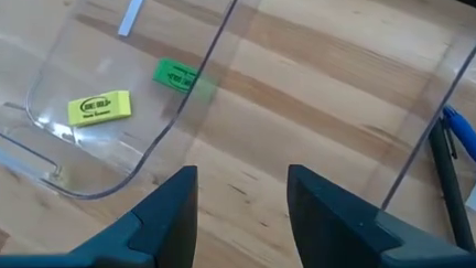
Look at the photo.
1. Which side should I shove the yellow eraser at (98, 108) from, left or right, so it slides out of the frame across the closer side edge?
right
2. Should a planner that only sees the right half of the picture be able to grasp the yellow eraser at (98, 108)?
no
